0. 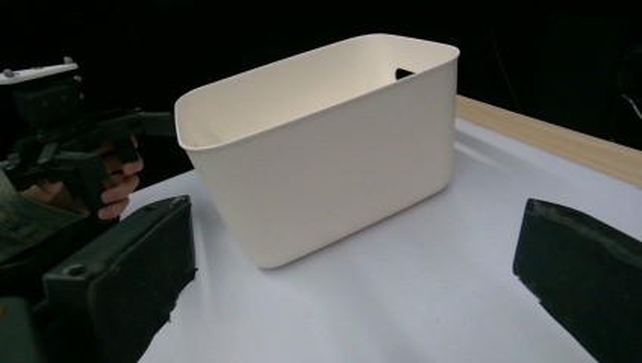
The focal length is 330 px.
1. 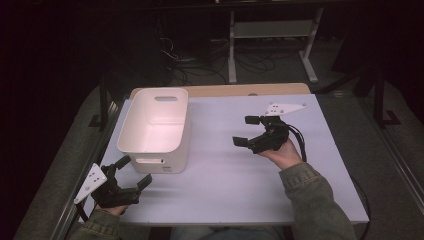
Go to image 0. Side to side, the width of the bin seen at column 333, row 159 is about 0.230 m.
